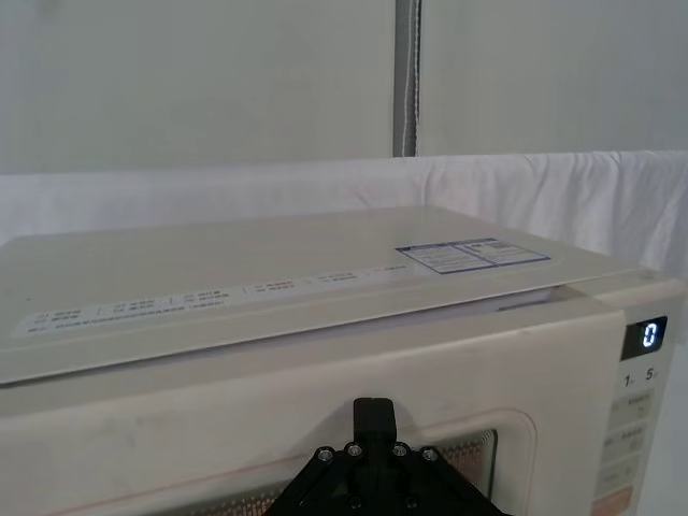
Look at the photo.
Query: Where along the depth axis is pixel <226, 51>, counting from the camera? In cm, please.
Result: 65.4 centimeters.
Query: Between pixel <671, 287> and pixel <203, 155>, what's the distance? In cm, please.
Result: 62.7 centimeters.
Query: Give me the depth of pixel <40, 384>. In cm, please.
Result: 16.2 centimeters.
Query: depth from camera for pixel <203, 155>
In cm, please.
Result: 67.8 centimeters.
